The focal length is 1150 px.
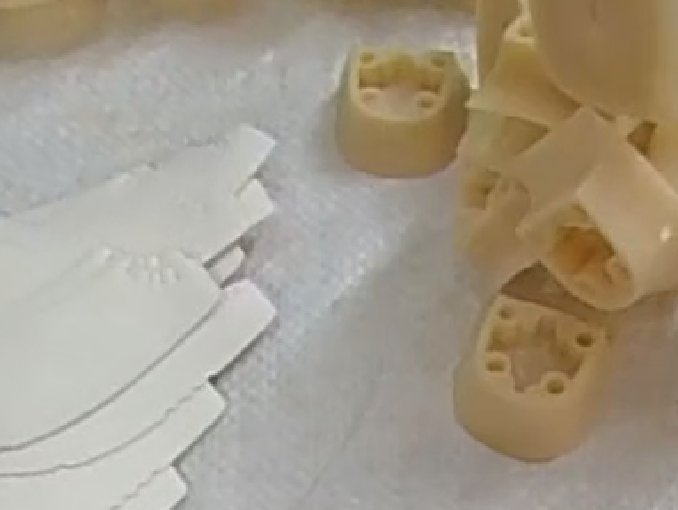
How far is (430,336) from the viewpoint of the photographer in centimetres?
31.2

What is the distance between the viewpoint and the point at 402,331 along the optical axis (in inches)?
12.32

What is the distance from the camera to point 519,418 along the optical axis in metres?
0.28

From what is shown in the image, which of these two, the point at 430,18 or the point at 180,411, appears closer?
the point at 180,411

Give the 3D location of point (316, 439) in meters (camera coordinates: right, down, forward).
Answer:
(-0.006, 0.048, 0.299)

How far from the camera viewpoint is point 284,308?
320 millimetres

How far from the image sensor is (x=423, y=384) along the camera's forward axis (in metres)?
0.30

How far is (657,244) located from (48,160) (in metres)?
0.19

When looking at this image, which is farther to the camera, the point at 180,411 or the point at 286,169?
the point at 286,169

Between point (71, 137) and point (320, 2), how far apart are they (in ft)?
0.29

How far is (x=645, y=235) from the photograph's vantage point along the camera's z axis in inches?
9.71

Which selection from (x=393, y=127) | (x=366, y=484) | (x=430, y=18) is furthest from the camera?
(x=430, y=18)

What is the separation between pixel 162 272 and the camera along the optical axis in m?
0.32

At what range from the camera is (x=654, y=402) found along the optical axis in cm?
29.6

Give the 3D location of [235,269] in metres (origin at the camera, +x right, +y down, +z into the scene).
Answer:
(-0.028, 0.004, 0.321)

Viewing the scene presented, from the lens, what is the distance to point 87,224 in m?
0.33

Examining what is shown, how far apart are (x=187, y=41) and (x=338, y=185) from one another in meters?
0.07

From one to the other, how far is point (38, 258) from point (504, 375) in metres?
0.13

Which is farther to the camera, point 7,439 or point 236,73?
point 236,73

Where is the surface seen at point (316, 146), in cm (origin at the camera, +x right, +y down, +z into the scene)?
(-0.6, -3.2, 35.2)

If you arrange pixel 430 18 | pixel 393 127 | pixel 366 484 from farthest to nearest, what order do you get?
pixel 430 18, pixel 393 127, pixel 366 484

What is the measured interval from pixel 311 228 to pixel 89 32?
10.4 cm

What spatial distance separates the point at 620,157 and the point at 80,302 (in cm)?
15.0
